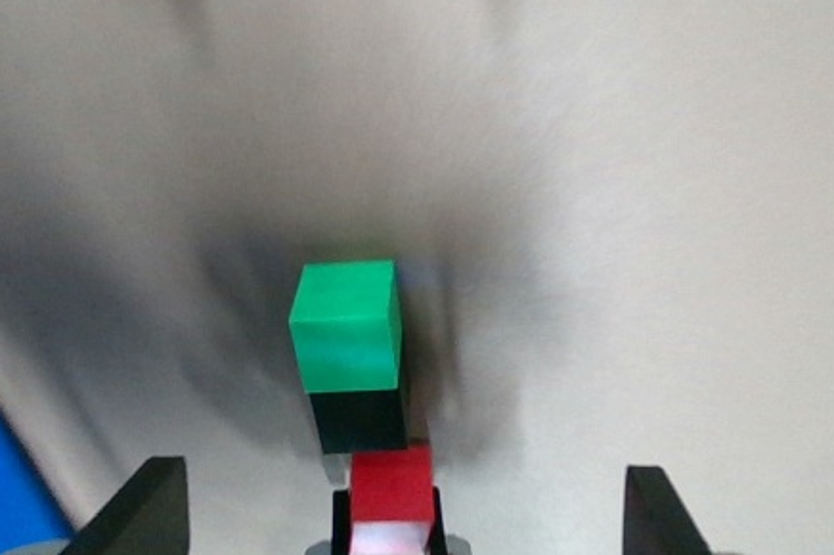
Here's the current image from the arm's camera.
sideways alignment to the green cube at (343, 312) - 2.5 cm to the left
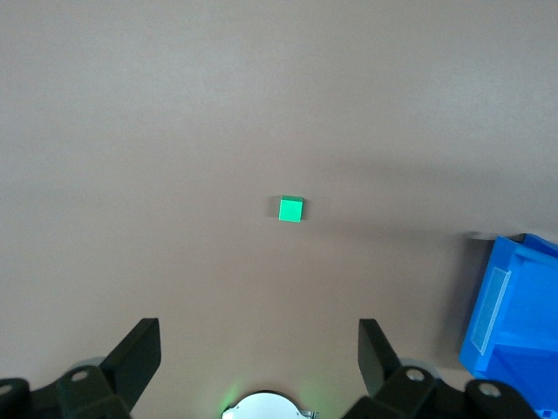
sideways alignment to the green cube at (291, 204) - 2.6 cm to the right
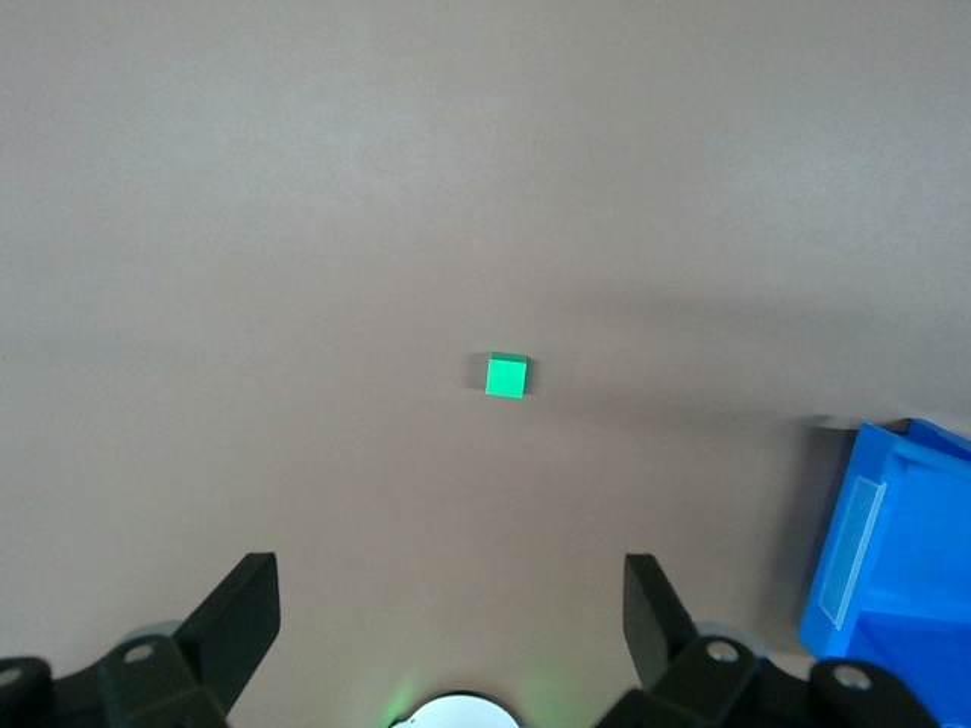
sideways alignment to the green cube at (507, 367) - 2.6 cm to the right
